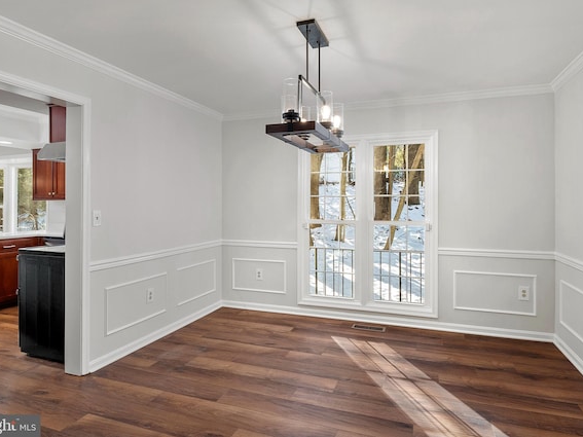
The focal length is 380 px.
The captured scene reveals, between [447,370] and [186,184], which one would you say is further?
[186,184]

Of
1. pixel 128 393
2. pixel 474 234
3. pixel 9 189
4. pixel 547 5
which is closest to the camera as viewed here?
pixel 547 5

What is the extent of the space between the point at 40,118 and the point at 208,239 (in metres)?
2.98

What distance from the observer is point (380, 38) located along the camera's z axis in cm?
268

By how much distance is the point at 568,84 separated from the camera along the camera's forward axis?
332 cm

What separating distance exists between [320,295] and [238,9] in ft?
10.7

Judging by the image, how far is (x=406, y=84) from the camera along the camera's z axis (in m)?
3.68

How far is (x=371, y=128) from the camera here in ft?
14.1

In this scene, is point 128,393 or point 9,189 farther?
point 9,189

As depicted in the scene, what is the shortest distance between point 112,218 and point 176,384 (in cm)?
150

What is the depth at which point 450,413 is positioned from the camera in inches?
96.3

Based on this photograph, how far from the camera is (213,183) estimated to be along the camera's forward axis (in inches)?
190

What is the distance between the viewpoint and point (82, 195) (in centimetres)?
304

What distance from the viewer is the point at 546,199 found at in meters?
3.71

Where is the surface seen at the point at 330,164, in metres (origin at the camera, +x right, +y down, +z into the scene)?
(0.47, -0.66, 4.55)

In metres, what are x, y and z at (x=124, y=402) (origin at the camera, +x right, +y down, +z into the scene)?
(-1.15, 1.27, 2.63)

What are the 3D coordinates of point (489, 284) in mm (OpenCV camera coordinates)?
(2077, 688, 3908)

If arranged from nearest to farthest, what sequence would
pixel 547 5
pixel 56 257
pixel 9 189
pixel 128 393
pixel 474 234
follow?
pixel 547 5 → pixel 128 393 → pixel 56 257 → pixel 474 234 → pixel 9 189

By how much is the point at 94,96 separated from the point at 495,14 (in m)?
3.02

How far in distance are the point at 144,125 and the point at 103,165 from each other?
2.15 ft

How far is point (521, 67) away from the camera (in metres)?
3.21

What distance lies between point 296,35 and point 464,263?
287 centimetres

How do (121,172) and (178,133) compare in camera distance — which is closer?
(121,172)
